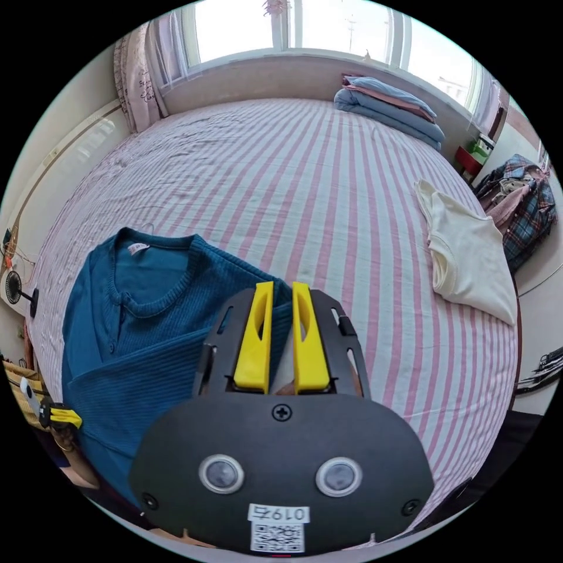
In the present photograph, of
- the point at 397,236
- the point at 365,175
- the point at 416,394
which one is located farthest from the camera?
the point at 365,175

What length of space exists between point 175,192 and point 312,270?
468mm

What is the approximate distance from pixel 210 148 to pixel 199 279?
0.60 meters

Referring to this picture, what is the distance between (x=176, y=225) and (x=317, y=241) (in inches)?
13.06

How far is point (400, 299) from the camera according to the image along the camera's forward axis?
10.24 inches

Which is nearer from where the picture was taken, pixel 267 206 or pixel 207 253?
pixel 207 253

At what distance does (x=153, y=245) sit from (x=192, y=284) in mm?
168

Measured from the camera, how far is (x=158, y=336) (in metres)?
0.24

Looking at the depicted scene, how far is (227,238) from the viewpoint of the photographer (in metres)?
0.32

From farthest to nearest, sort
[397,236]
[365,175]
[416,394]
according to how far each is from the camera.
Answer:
[365,175], [397,236], [416,394]

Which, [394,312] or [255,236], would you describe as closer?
[394,312]

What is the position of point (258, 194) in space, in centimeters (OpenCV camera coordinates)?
(-6.2, -22.1, 36.0)

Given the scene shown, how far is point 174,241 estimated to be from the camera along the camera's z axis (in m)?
0.31

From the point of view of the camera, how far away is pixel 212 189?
14.81 inches

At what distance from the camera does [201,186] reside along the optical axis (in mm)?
386

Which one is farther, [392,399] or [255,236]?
[255,236]

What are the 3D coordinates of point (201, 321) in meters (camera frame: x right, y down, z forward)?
(-0.140, 0.059, 0.254)

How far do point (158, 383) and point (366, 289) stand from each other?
0.40m

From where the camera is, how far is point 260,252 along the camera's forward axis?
11.96 inches

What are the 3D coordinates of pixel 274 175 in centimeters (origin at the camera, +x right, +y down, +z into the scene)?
(-2.9, -29.7, 38.7)

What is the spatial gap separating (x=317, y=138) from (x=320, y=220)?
0.48 meters

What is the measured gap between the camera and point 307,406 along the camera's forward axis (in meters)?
0.05

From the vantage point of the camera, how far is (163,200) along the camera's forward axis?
37.6 centimetres
